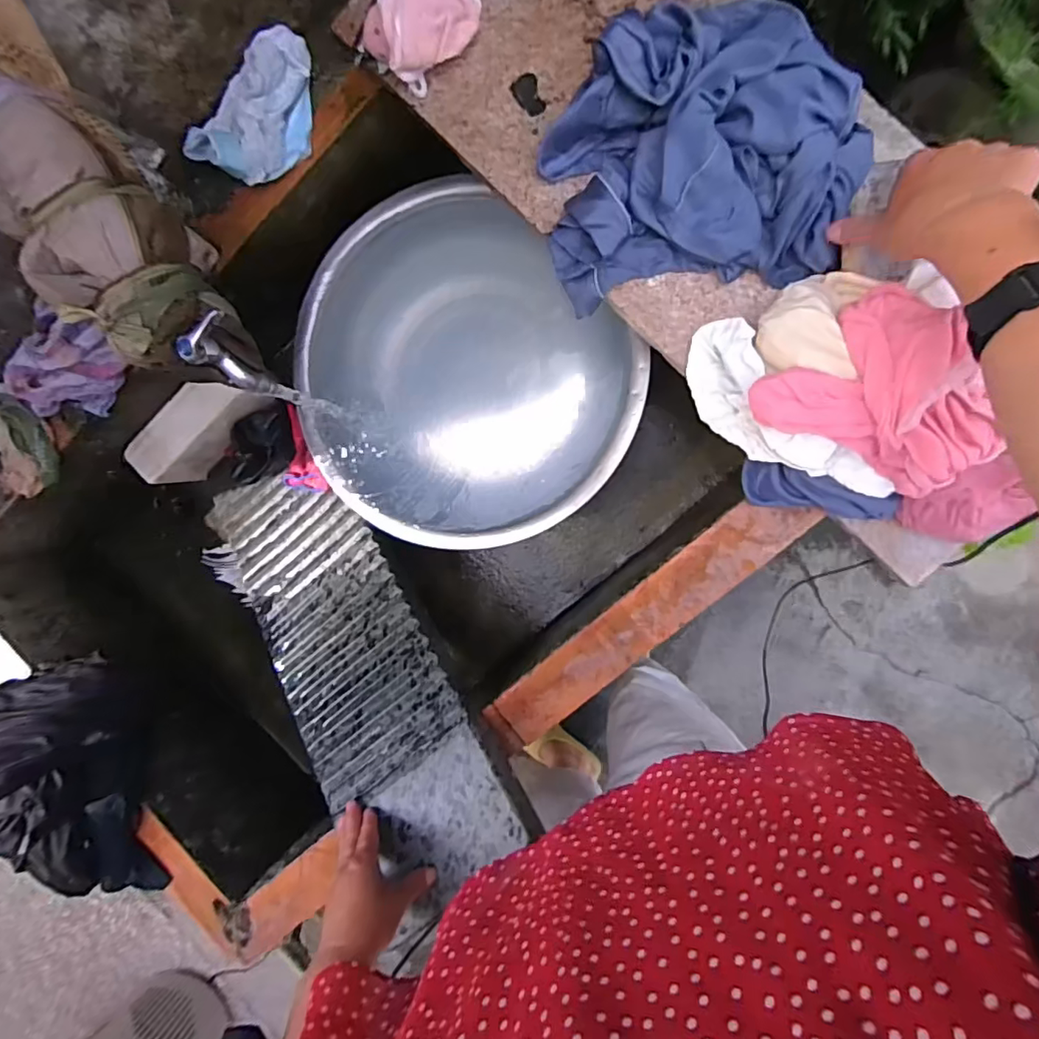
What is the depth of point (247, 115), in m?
0.55
